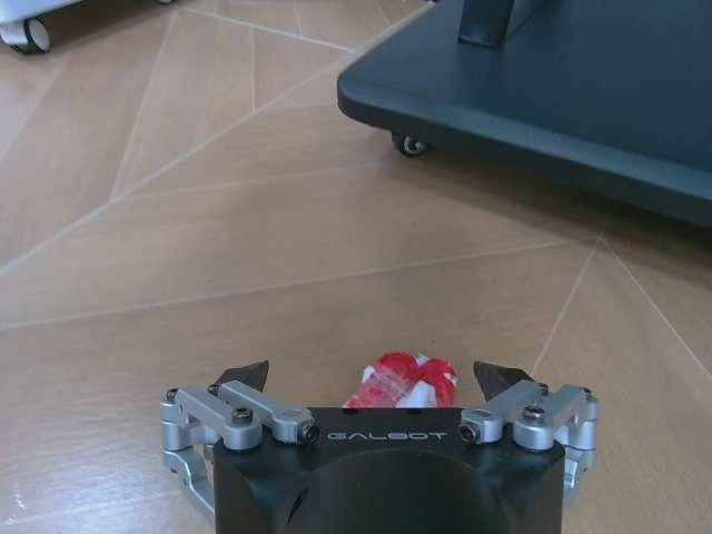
Range to the spot at pixel <429, 322>?
1: 0.15m
2: 0.31m
3: 0.08m
2
Which would the camera see as farther away: the spot at pixel <455, 189> or the spot at pixel <628, 190>?
1: the spot at pixel <455, 189>
2: the spot at pixel <628, 190>
1
Please determine how far apart the spot at pixel <455, 189> and the spot at pixel <394, 72> are.
1: 0.06m
2: 0.12m
2
From this vantage point, how far off is the spot at pixel <418, 177>?
1: 0.42m
2: 0.87m
3: 3.64m
4: 1.78m
1
Which is nearest the camera out of the spot at pixel <284, 315> and the spot at pixel <394, 72>?
1: the spot at pixel <284, 315>
2: the spot at pixel <394, 72>
1
